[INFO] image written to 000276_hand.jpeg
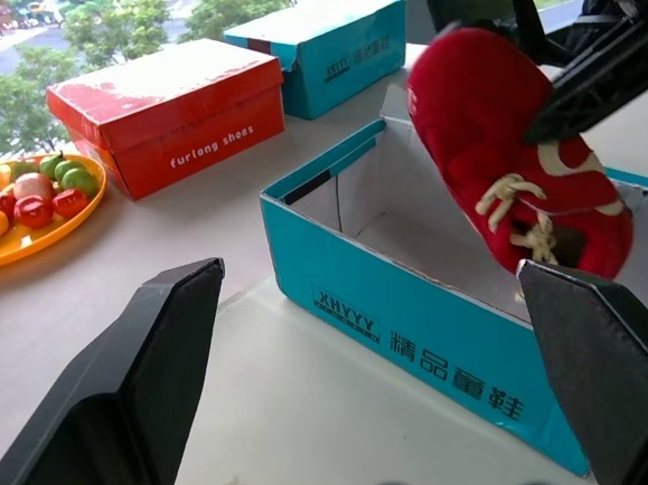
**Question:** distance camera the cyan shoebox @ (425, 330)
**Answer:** 22.6 centimetres

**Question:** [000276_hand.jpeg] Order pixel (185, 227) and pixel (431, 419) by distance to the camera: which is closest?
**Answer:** pixel (431, 419)

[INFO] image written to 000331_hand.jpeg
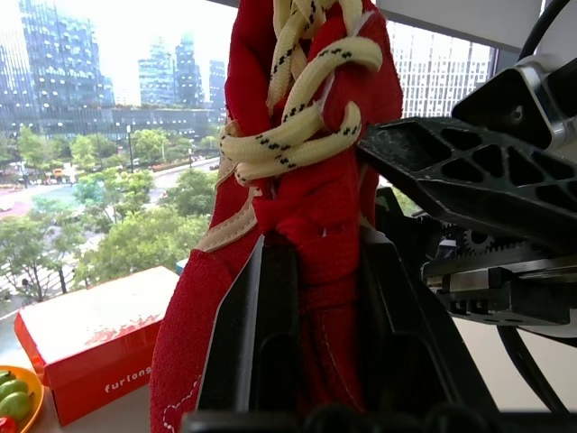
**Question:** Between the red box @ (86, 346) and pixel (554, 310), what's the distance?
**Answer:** 50.0 centimetres

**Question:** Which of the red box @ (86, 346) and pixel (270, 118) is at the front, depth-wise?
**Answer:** pixel (270, 118)

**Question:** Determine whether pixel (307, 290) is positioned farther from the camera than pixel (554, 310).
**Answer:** no

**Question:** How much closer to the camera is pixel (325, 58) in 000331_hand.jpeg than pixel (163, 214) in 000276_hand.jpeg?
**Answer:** 37.6 centimetres

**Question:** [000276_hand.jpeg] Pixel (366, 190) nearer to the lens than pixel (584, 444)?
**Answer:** no

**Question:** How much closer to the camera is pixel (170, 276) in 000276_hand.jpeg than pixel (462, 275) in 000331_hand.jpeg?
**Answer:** 3.3 centimetres

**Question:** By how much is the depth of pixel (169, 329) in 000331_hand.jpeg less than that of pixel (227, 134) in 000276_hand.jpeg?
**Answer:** 41.0 centimetres

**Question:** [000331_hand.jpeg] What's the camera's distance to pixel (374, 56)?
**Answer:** 7.7 centimetres

